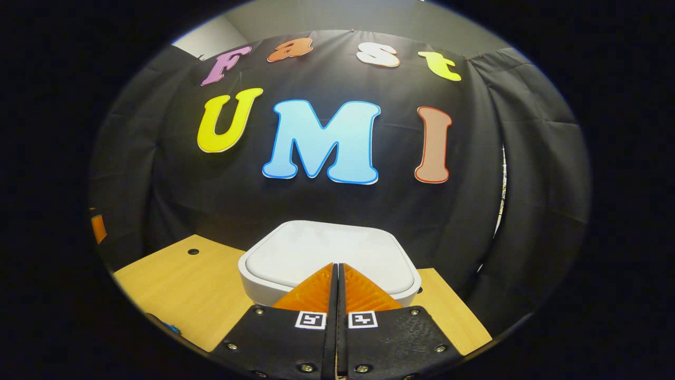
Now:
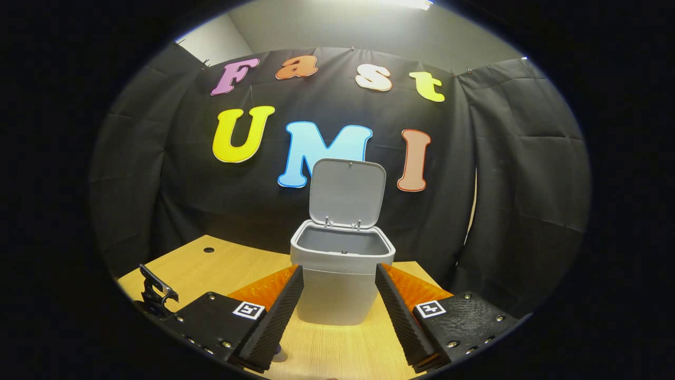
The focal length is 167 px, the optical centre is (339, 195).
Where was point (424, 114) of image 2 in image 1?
[440, 92]
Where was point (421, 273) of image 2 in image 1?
[438, 281]
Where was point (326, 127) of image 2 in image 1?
[322, 105]
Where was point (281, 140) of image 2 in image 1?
[268, 123]
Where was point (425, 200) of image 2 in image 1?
[447, 194]
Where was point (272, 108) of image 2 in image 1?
[260, 90]
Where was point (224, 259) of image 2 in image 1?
[208, 262]
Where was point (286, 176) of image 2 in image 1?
[272, 164]
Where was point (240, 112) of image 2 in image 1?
[227, 97]
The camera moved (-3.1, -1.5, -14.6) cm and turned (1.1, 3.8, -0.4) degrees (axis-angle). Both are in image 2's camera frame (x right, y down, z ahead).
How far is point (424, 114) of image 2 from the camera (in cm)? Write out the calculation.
In image 1: (440, 92)
Lens distortion: too large to triangulate
Depth by eye: about 62.6 cm
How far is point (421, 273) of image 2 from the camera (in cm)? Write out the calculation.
In image 1: (438, 281)
Lens distortion: too large to triangulate
Depth by eye: about 62.8 cm
